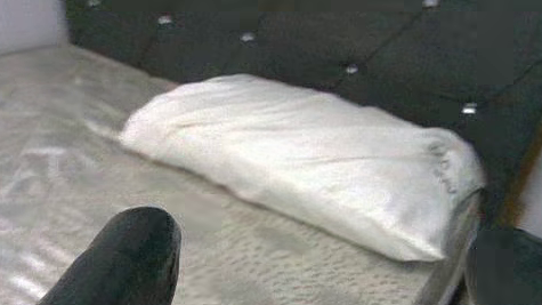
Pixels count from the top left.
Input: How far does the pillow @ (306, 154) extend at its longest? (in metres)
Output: 0.610 m
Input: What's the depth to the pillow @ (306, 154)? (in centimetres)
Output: 78.6 cm
